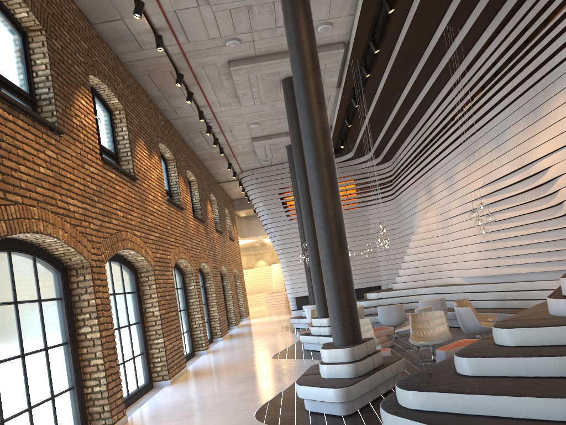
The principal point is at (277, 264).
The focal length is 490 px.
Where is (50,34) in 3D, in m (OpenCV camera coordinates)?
(-2.90, -2.94, 6.23)

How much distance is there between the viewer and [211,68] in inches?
393

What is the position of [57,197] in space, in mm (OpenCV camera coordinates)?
(-2583, -797, 5717)

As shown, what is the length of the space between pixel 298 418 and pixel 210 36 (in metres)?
6.75

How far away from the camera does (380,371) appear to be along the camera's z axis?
6086mm

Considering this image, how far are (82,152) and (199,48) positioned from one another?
3688 millimetres

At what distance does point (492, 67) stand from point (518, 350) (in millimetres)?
6556

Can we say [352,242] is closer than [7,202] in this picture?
No

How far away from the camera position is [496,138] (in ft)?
28.6

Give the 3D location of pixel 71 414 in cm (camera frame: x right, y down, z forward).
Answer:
(-255, 185, 605)

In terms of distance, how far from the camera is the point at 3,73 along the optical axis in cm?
549

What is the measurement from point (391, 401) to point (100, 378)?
12.6 feet

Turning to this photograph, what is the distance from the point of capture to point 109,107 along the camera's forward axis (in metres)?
8.80

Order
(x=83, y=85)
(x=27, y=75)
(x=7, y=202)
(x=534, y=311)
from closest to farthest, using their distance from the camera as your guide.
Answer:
1. (x=7, y=202)
2. (x=534, y=311)
3. (x=27, y=75)
4. (x=83, y=85)

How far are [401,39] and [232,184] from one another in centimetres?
1298

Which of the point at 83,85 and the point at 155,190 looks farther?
the point at 155,190

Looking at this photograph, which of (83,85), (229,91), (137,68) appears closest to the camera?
(83,85)

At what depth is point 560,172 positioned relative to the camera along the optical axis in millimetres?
6883

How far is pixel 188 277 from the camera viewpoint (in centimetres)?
1304

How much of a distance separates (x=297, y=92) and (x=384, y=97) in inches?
262

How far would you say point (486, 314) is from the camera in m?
9.28

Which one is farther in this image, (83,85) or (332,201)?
(83,85)

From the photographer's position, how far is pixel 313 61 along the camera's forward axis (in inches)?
245
